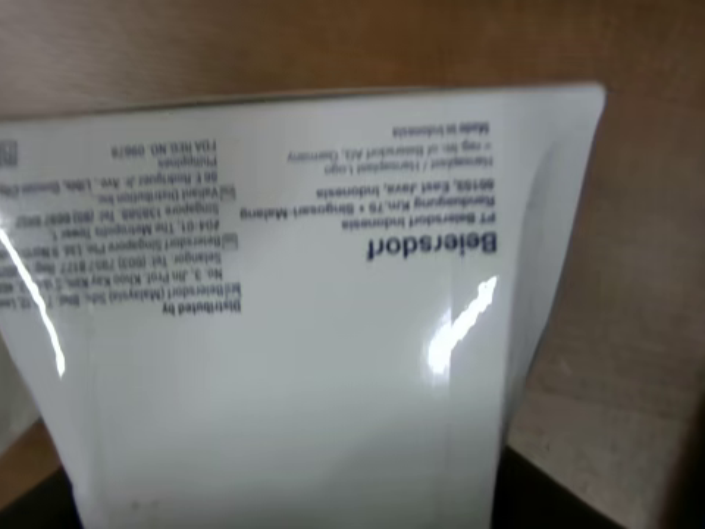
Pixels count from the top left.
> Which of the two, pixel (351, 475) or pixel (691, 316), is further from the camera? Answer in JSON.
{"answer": "pixel (691, 316)"}
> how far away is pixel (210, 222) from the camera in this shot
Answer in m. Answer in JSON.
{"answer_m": 0.060}
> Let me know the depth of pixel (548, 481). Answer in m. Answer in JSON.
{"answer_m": 0.069}
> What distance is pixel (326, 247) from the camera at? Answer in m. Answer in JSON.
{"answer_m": 0.062}
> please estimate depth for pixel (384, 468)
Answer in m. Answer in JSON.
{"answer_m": 0.066}
